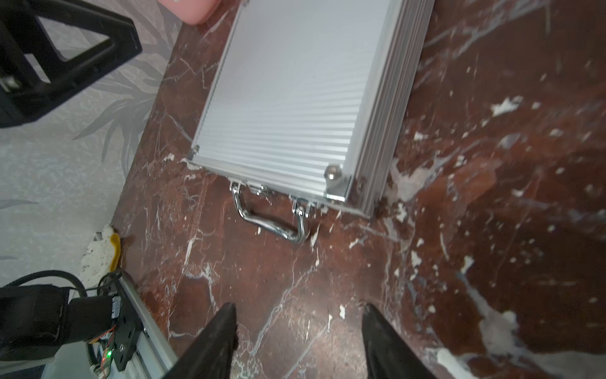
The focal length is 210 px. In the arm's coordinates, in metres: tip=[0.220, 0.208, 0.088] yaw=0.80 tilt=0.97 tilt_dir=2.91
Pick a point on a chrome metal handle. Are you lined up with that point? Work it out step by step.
Chrome metal handle: at (297, 236)
Spot straight below the gripper: (366, 293)
Error right in the image ~ -0.062 m
Error up in the image ~ 0.044 m
Image right, in the arm's axes = (cos(yaw), sin(yaw)) = (cos(0.80), sin(0.80)) = (0.697, 0.717)
Image up, in the arm's axes = (-sin(yaw), cos(yaw)) = (-0.717, 0.697)
Move = error right * image right + error up * image up = -0.062 * (0.697, 0.717) + 0.044 * (-0.717, 0.697) = (-0.075, -0.014) m
Goal = tip + move = (0.220, 0.208) + (-0.075, -0.014) = (0.145, 0.194) m
Length of the move = sqrt((-0.075)**2 + (-0.014)**2) = 0.076 m
Lined up (within 0.02 m)? 0.076 >= 0.02, so no
